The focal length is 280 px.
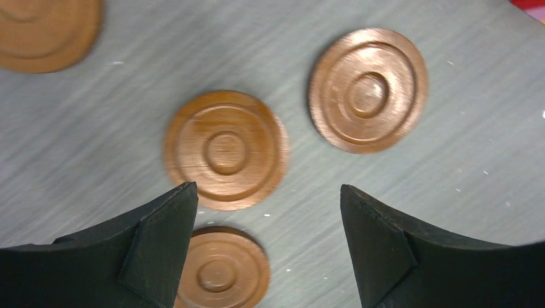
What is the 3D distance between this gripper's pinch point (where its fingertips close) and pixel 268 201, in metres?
0.13

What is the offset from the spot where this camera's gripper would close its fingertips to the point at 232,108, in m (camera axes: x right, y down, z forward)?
(-0.031, -0.058, 0.085)

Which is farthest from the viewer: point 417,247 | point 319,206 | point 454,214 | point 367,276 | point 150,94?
point 454,214

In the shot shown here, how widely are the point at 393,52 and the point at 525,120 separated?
17.5 cm

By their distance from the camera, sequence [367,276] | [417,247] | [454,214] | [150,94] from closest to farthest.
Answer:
1. [417,247]
2. [367,276]
3. [150,94]
4. [454,214]

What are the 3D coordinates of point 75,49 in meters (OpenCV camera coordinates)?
(-0.146, -0.079, 0.204)

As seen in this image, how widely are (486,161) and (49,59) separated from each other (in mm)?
414

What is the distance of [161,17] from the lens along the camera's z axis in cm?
21.4

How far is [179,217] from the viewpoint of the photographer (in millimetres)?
122

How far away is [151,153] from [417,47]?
0.838 feet

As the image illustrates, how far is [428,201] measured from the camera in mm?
300

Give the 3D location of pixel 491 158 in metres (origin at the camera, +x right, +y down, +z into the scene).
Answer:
(0.236, 0.002, 0.295)

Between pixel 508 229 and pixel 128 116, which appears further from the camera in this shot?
pixel 508 229

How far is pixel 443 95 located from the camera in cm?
26.5

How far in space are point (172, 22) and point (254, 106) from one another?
9.1 cm

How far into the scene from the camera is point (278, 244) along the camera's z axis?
0.29m

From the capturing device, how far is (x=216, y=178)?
9.87 inches

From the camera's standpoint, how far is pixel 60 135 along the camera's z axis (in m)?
0.23

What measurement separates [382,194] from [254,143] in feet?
0.48

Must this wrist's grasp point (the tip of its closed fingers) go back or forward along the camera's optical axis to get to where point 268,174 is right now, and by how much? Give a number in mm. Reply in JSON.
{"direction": "forward", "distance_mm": 106}

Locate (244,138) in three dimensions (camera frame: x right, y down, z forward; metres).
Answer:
(-0.024, -0.015, 0.244)

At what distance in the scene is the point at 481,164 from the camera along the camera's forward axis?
295mm

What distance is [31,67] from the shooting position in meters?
0.20

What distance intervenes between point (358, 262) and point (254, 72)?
0.17 metres

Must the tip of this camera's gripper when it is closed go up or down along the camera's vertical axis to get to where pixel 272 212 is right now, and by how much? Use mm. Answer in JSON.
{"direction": "down", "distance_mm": 39}

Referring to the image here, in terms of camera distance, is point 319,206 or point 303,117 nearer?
point 303,117

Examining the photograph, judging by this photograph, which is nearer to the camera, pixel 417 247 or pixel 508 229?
pixel 417 247
